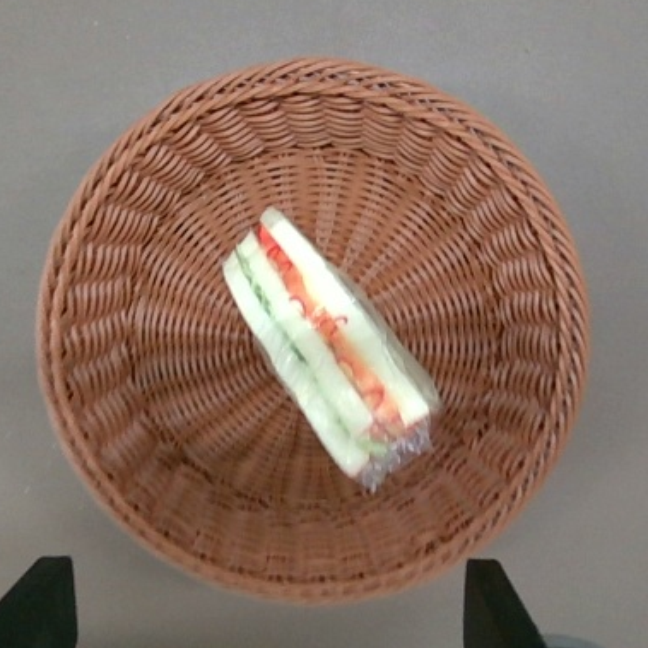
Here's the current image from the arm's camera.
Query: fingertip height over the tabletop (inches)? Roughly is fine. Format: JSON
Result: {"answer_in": 10}
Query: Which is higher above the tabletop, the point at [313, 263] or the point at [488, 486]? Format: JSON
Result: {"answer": "point at [313, 263]"}
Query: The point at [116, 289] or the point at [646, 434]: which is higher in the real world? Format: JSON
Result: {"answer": "point at [116, 289]"}
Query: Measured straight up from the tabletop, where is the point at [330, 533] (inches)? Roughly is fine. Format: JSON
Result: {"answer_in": 1}
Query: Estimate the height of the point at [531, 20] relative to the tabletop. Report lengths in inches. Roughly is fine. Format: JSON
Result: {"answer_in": 0}
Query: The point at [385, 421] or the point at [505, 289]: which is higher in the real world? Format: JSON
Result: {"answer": "point at [385, 421]"}
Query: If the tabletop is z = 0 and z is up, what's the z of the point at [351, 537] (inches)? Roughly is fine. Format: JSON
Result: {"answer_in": 1}
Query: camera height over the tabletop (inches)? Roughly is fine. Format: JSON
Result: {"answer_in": 16}
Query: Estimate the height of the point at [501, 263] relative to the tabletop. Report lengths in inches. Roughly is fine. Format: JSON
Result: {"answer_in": 1}
